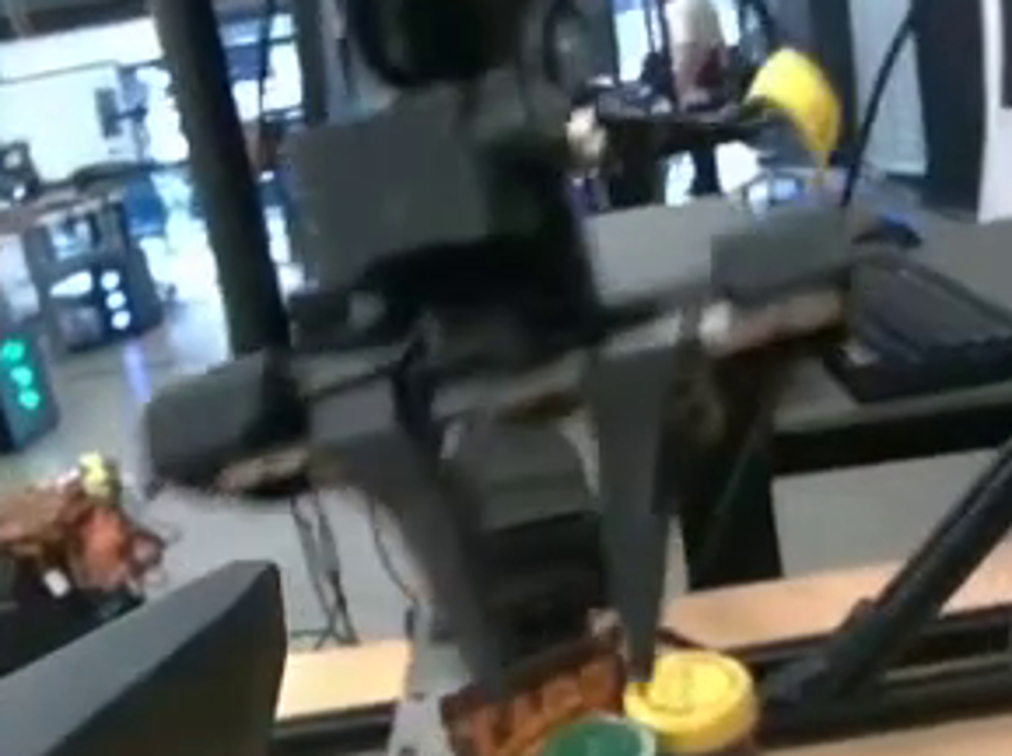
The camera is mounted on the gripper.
Estimate the yellow lid @ <695, 701>'s real width, not how big it looks in the image. Give it in mm. A rough figure will do. Leave out the unit.

49

depth from camera for the yellow lid @ <695, 701>
Give it in mm. A rough figure will do. Leave out the unit.

415

